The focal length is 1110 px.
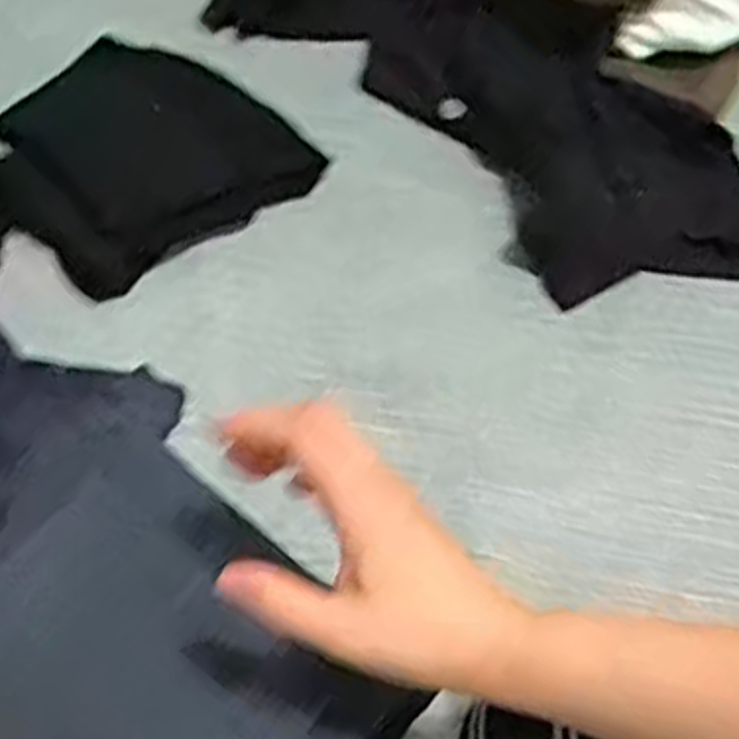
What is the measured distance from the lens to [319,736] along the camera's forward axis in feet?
1.56

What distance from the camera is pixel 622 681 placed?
391 millimetres

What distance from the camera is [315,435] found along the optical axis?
0.45 meters

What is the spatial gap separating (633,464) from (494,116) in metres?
0.26

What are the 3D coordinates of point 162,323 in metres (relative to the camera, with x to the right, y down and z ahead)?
(-0.129, -0.026, 0.699)

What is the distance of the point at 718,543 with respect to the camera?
0.66 m

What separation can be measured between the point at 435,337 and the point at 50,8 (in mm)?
358

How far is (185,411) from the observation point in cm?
66.3

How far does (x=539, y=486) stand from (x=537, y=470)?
0.42 inches

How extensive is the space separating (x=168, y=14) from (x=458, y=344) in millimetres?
323

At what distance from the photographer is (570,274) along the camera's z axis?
0.76 metres

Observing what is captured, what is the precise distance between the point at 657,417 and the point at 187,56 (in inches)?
15.55

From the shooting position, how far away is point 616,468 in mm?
672

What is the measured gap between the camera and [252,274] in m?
0.72

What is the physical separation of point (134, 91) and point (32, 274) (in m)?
0.15

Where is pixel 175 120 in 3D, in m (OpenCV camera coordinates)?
(-0.130, -0.160, 0.777)

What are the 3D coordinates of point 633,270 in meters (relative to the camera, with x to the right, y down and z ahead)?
(0.172, -0.061, 0.765)

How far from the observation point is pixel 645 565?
0.64 meters
